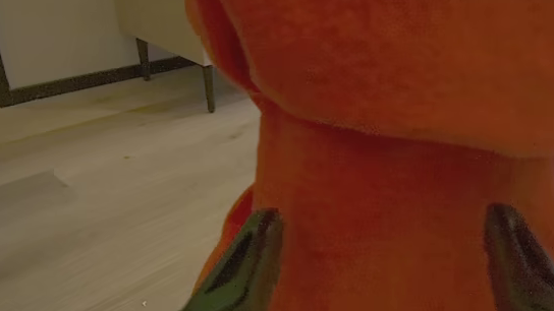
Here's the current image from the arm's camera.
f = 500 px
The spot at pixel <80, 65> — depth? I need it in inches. roughly 59.1 inches
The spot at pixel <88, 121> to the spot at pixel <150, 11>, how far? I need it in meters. roughly 0.320 meters
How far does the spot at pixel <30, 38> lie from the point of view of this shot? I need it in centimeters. roughly 139.7 centimeters
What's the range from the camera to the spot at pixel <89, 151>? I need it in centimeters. roughly 121.9 centimeters
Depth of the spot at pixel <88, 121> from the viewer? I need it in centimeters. roughly 134.7 centimeters
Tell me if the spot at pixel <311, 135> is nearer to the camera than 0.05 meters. no
